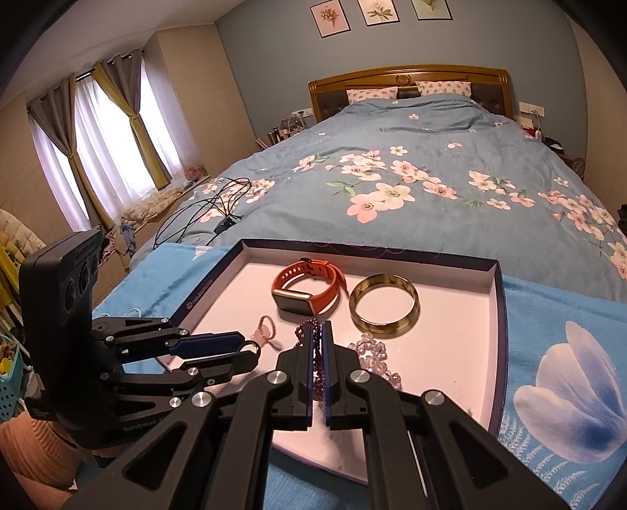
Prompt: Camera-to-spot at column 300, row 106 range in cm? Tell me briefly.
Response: Roughly 207.4 cm from the viewpoint.

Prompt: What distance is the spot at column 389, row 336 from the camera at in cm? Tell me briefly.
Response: 18.4 cm, roughly.

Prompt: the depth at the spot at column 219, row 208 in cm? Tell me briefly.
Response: Close to 79.7 cm.

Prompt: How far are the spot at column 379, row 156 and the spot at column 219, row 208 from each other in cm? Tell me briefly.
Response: Around 57.3 cm.

